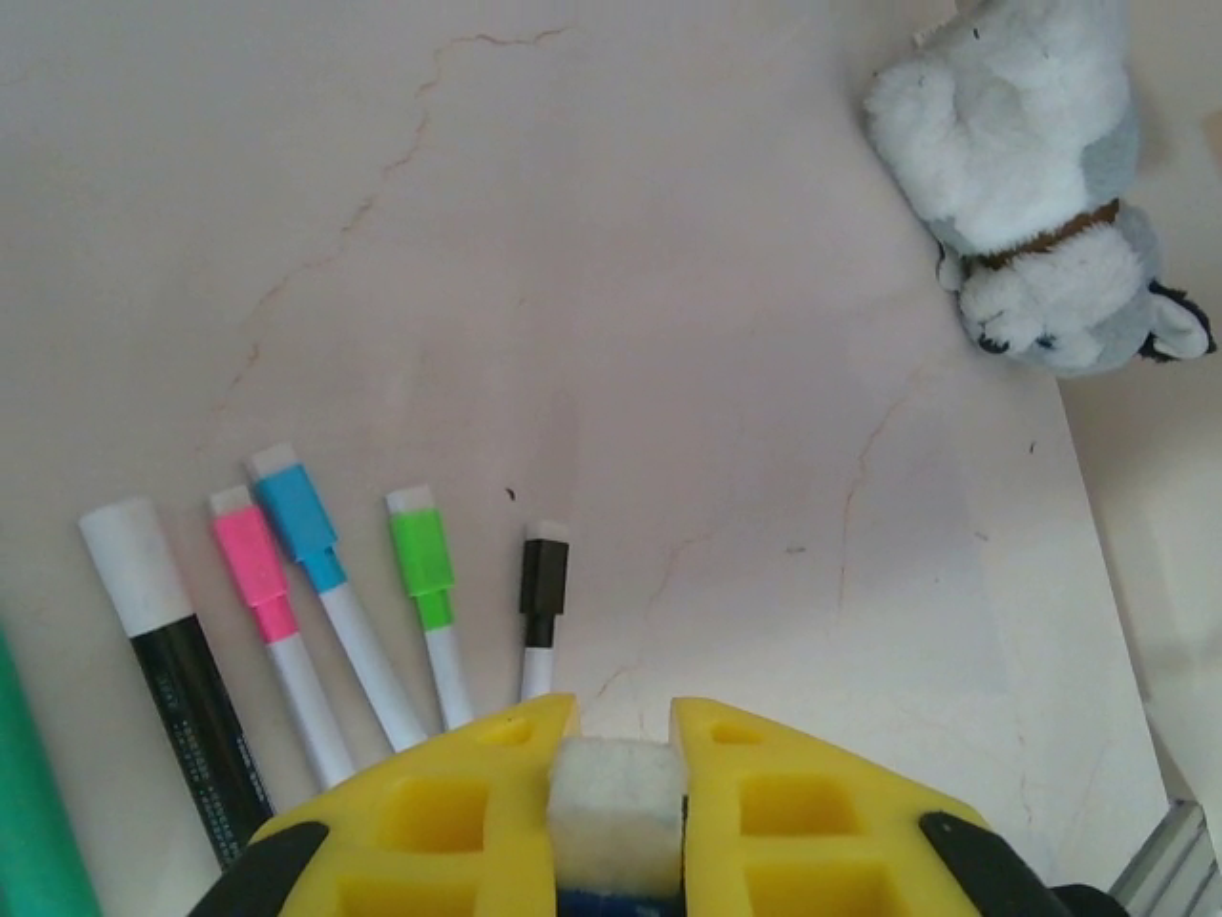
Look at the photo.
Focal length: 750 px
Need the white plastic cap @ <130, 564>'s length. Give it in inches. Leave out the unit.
1.2
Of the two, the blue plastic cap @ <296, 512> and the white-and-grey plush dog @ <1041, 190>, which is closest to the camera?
blue plastic cap
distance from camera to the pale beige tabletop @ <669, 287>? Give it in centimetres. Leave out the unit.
32.0
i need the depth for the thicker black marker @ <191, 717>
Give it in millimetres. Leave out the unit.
175
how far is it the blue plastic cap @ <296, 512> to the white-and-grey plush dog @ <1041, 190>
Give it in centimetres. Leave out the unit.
42.7
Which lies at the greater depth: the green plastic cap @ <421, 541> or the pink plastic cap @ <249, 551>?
green plastic cap
